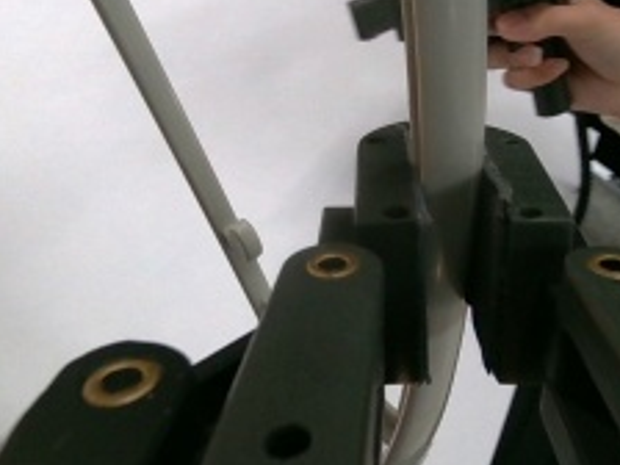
The grey-white bar at 447,67 sits eighty-seven millimetres from the camera.
Between pixel 477,161 and pixel 184,98, the more distant from the lens is pixel 184,98.
Between pixel 148,167 and pixel 156,17, the more distant from the lens is pixel 156,17.
